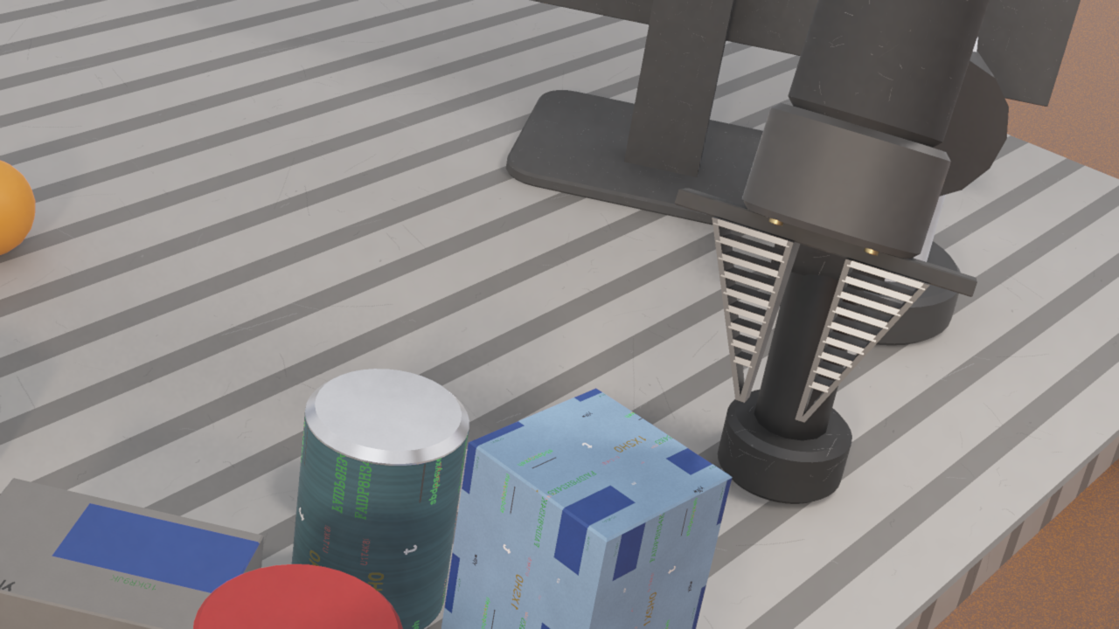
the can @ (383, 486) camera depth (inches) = 30.0
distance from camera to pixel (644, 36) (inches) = 61.2
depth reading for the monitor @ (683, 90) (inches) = 49.5
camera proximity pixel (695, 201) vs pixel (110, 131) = pixel (695, 201)
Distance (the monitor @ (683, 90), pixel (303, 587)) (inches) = 27.2
